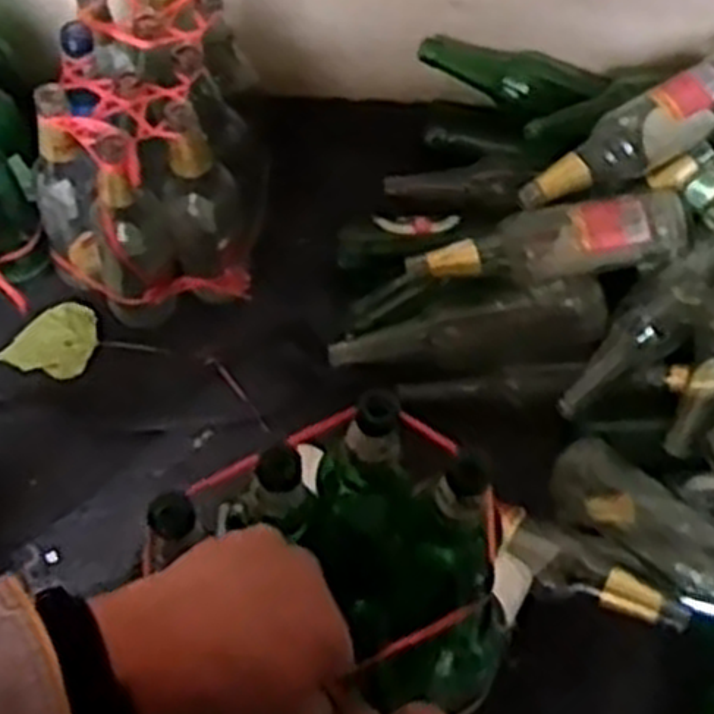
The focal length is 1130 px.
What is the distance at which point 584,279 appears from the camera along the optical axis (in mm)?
1073

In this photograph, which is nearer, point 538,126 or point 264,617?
point 264,617

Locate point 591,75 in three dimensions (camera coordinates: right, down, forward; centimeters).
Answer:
(25.0, -30.0, 118.0)

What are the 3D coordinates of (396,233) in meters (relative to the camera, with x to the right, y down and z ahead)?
(0.041, -0.126, 1.142)

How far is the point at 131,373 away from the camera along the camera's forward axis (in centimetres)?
112.2

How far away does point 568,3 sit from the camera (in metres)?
1.119

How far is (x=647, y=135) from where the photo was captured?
3.573 ft

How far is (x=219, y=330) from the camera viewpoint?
113.9 cm

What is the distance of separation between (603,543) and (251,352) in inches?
15.07

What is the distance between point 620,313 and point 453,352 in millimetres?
161

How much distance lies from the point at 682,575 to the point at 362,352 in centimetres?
34.9

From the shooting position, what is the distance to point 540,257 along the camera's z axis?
105.6cm

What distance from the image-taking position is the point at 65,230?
113.3 cm

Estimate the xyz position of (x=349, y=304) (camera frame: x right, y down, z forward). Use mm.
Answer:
(-7, -53, 1115)

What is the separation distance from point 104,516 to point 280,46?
0.516 metres

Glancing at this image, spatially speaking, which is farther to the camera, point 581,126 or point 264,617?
point 581,126

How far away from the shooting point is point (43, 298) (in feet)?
3.771

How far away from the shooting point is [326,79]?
3.996ft

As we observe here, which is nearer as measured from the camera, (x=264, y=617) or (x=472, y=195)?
(x=264, y=617)

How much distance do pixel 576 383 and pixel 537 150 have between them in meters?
0.245

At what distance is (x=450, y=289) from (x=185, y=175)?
0.902 feet
